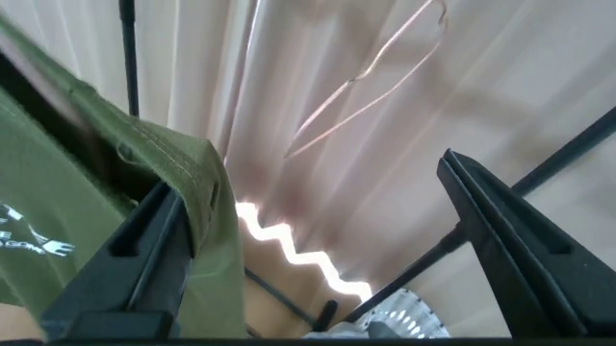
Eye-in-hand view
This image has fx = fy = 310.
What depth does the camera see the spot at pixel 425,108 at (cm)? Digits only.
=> 70.2
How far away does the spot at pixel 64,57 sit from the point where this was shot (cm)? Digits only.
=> 103.7
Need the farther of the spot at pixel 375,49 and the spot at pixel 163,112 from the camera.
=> spot at pixel 163,112
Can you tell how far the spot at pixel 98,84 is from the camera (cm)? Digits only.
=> 106.4
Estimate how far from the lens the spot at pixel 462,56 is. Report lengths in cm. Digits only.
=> 60.8
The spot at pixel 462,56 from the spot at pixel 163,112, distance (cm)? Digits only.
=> 91.9
